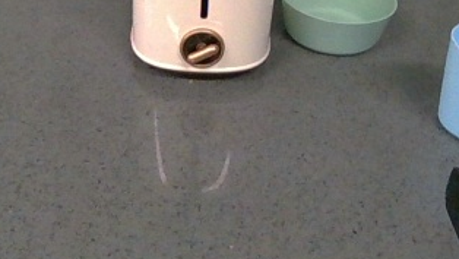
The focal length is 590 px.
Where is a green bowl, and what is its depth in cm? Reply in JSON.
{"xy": [355, 9], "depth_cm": 65.4}
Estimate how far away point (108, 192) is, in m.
0.43
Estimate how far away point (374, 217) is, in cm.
41.4
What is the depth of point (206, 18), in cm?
50.7
